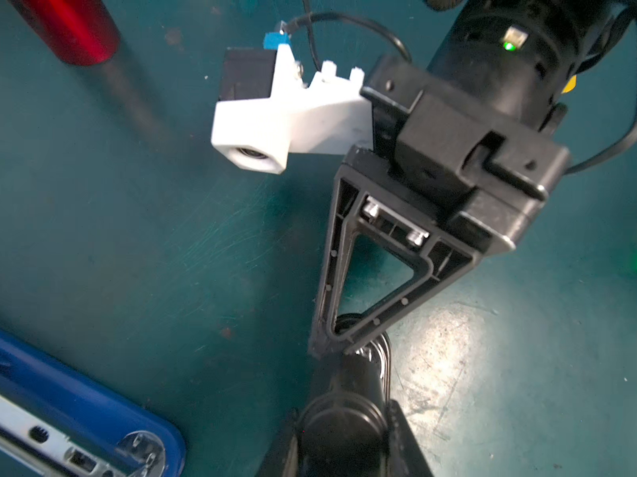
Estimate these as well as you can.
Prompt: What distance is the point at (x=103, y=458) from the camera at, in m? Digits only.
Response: 0.125

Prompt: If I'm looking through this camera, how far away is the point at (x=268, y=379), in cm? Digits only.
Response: 16.0

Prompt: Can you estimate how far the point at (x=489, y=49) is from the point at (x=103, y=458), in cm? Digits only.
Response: 23.0

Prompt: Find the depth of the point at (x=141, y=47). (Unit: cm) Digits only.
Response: 22.0

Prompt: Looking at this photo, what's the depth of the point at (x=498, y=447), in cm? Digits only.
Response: 15.4

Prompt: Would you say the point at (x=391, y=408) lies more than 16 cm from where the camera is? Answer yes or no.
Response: No.

